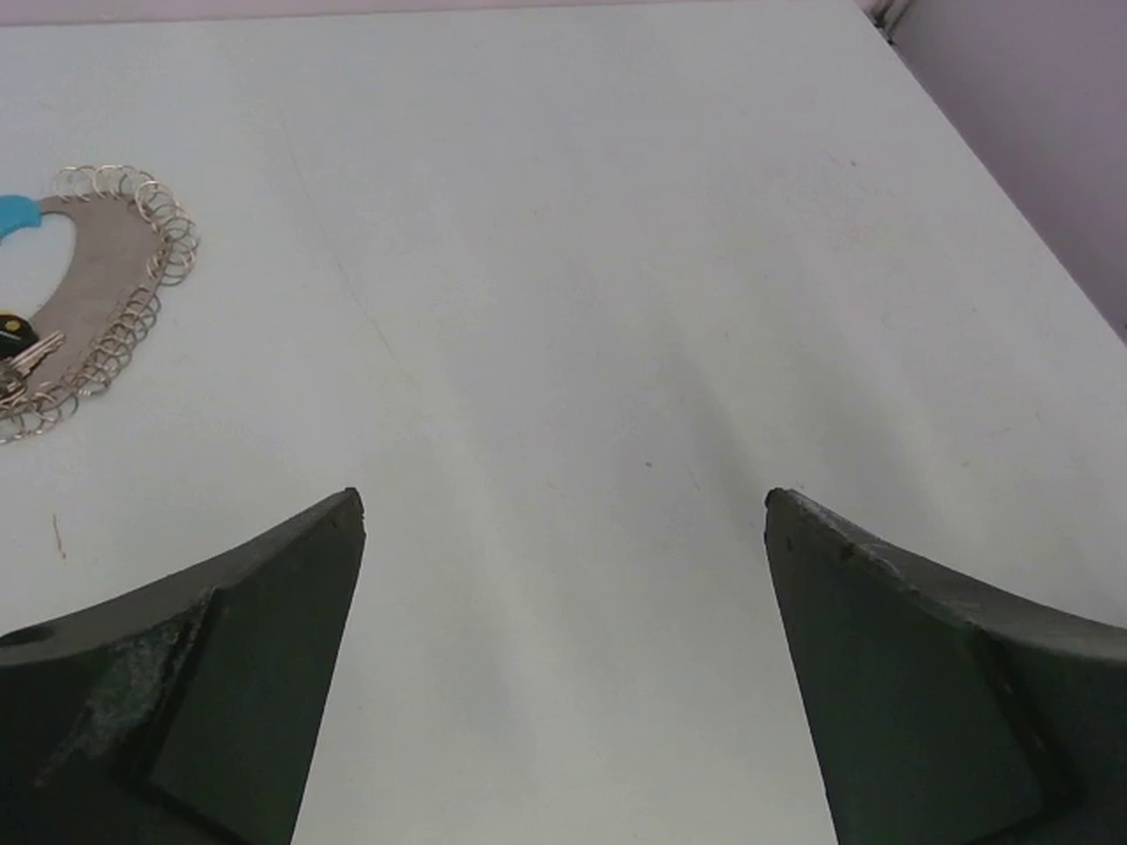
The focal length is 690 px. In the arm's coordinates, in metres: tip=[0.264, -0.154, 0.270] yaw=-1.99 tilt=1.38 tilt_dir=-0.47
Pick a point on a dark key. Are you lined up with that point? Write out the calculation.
Dark key: pixel (14, 328)
Going straight down, the gripper lands at: (448, 680)
Offset right in the picture: about -0.258 m
Offset up in the picture: about 0.178 m
Picture right, in the arm's axes = (cos(yaw), sin(yaw)) = (cos(-1.99), sin(-1.99)) = (-0.407, -0.913)
Picture up, in the arm's axes = (-sin(yaw), cos(yaw)) = (0.913, -0.407)
Move = offset right * picture right + offset up * picture up = -0.258 * (-0.407, -0.913) + 0.178 * (0.913, -0.407) = (0.268, 0.163) m
Target = tip + move = (0.264, -0.154) + (0.268, 0.163) = (0.532, 0.009) m
Distance to move = sqrt(0.268^2 + 0.163^2) = 0.314 m
Lined up (within 0.02 m)? 0.314 >= 0.02, so no
